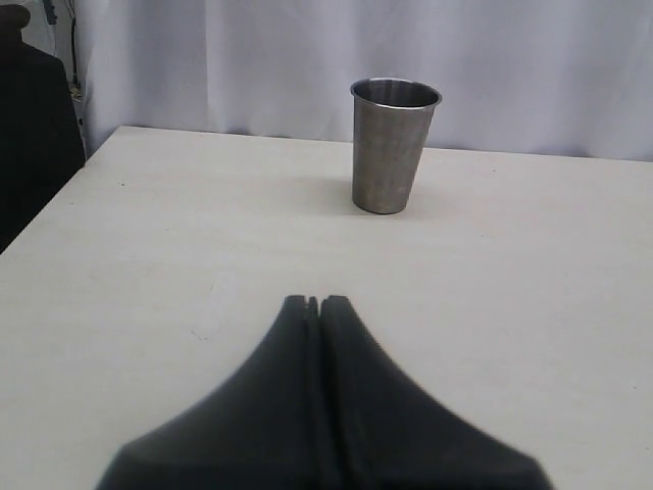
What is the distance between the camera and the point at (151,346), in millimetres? 355 millimetres
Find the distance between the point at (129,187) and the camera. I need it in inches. 21.3 inches
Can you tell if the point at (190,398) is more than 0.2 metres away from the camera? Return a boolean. true
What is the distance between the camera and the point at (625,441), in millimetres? 315 millimetres
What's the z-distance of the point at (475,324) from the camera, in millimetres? 396 millimetres
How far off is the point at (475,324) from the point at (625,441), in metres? 0.120 metres
